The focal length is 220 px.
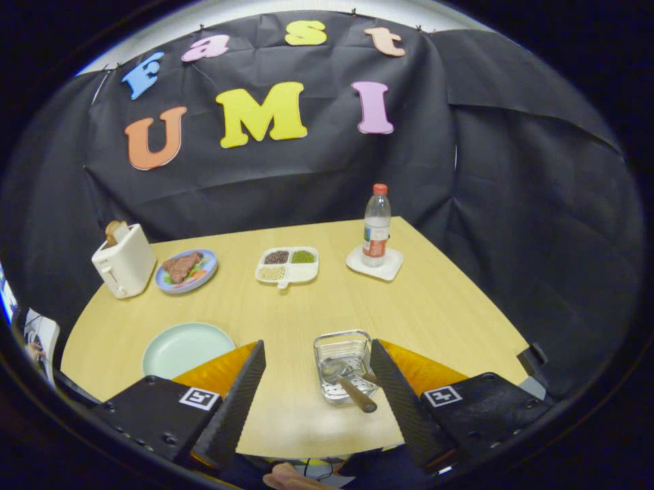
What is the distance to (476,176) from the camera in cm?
72.3

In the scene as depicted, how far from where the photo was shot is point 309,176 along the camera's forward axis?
34.55 inches

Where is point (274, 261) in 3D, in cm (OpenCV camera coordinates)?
(-14.1, 5.1, 58.2)

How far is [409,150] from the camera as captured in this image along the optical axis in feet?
2.723

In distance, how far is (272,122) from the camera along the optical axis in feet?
2.425

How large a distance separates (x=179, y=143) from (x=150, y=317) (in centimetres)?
77.8

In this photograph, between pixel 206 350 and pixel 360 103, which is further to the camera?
pixel 360 103

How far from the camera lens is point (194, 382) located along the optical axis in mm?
69

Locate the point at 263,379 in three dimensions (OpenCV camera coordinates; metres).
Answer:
(-0.100, 0.247, 0.277)

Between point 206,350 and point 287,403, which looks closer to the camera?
point 287,403

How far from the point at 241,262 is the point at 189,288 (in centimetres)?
18.7

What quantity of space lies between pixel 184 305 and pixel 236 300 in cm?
14.2

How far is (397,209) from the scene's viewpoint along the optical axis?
3.247 feet

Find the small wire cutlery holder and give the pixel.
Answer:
(345, 365)

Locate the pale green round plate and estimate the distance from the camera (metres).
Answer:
[185,348], 0.307 metres

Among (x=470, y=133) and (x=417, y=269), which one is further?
(x=470, y=133)

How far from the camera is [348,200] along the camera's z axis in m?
0.955

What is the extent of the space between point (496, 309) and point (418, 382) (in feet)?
1.448

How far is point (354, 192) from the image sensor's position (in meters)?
0.941

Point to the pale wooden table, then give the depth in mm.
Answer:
(425, 306), 409 mm
